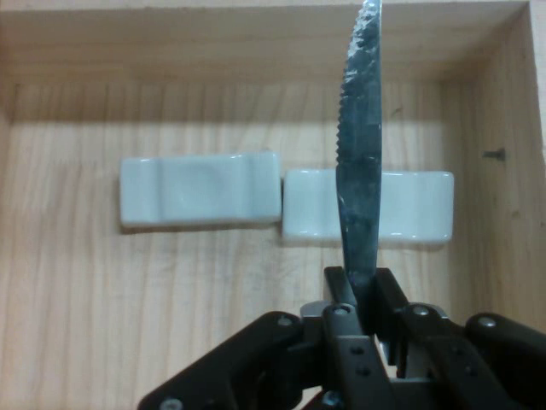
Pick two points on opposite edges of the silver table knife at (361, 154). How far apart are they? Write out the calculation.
True size ≈ 1.4 cm
Edge pixels: (338, 154), (381, 154)
Size in the image = 381 - 338 = 43 px
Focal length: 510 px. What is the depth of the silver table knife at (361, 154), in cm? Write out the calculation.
Depth = focal length × true size / size in the image = 510 × 1.4 / 43 = 16.6 cm
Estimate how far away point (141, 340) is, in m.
0.334
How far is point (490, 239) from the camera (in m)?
0.324
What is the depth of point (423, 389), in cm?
10.6
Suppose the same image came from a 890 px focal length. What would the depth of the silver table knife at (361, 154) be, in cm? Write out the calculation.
Depth = focal length × true size / size in the image = 890 × 1.4 / 43 = 29.0 cm
